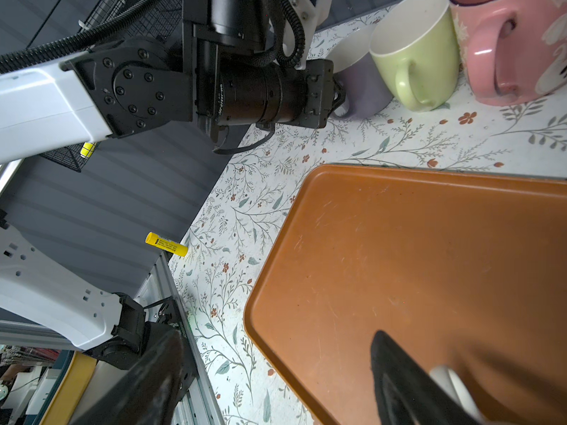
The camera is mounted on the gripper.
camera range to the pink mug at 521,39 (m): 0.189
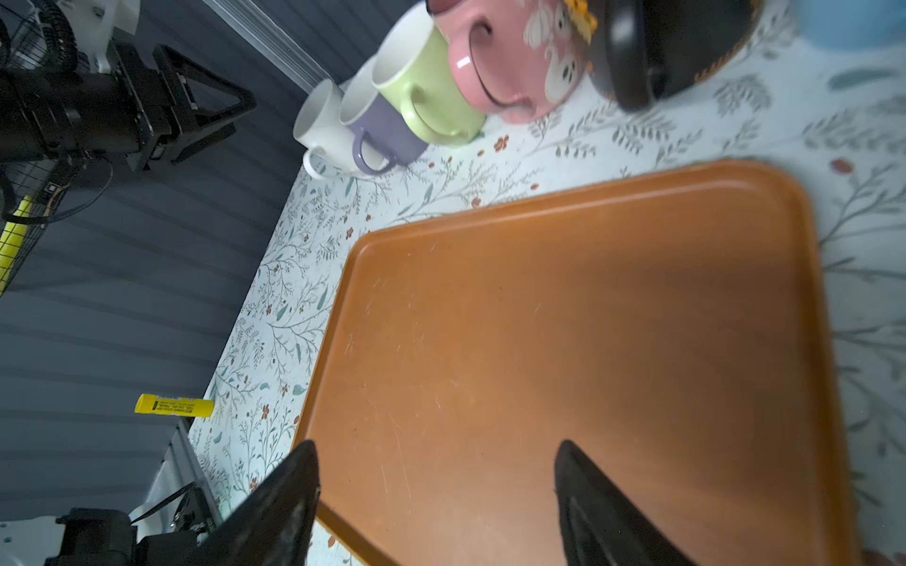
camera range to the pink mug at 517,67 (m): 0.241
